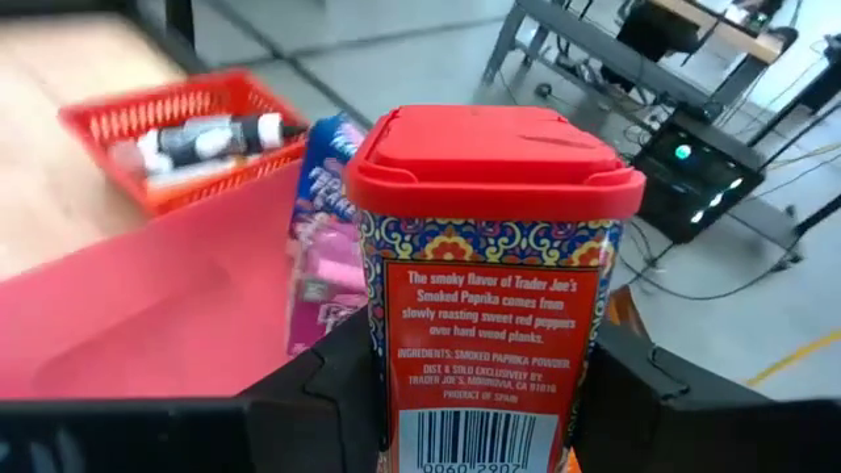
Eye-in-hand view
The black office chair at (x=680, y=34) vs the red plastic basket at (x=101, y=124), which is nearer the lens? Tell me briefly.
The red plastic basket is in front.
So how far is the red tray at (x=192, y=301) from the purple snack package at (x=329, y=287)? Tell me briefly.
About 15.2 cm apart.
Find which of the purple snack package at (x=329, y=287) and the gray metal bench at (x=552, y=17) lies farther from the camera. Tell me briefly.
The gray metal bench is the more distant one.
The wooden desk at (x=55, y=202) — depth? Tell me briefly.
Close to 30.7 cm.
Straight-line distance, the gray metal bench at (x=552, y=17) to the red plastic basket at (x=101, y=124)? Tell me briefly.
It's about 239.8 cm.
